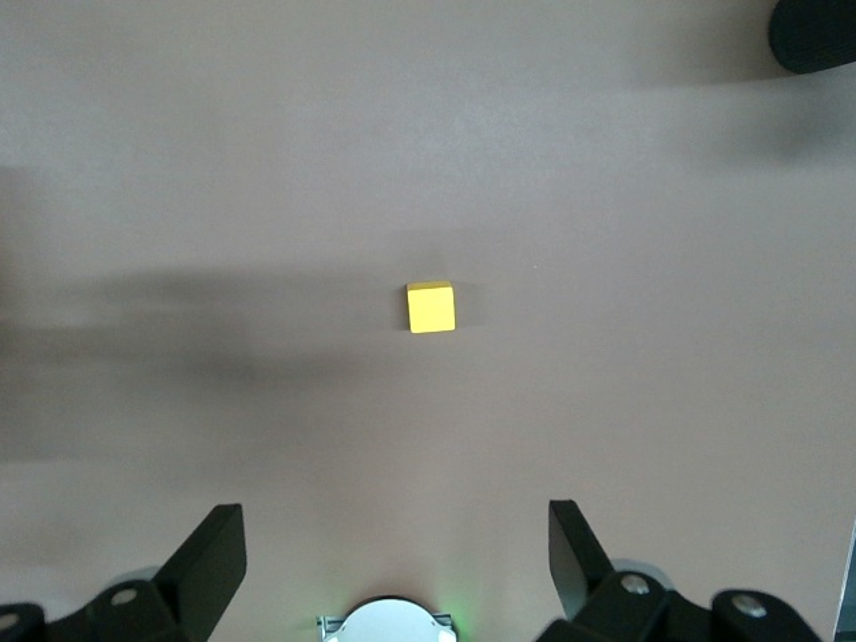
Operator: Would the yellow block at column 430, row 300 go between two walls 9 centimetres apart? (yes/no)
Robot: Yes
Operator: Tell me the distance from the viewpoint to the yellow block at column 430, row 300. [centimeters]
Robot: 56.8 centimetres
